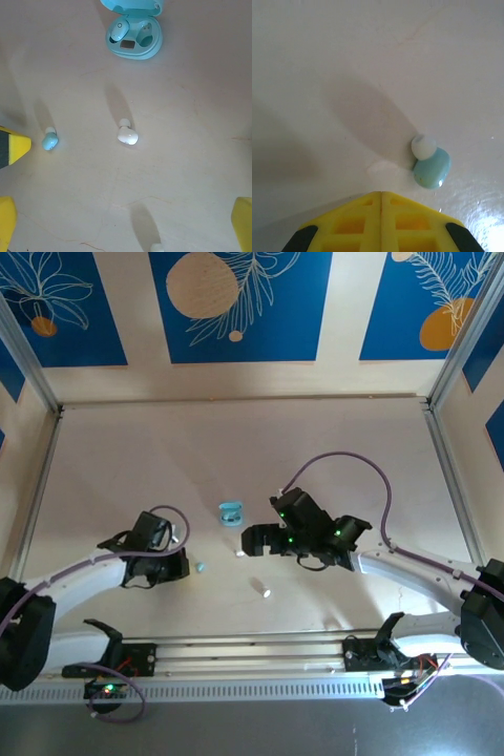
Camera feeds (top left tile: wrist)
**How much does the seated blue earbud at [119, 31] measure along its longest side?**
2 centimeters

**how far apart the blue charging case at [133, 38] and the white earbud at [127, 136]**
9 centimeters

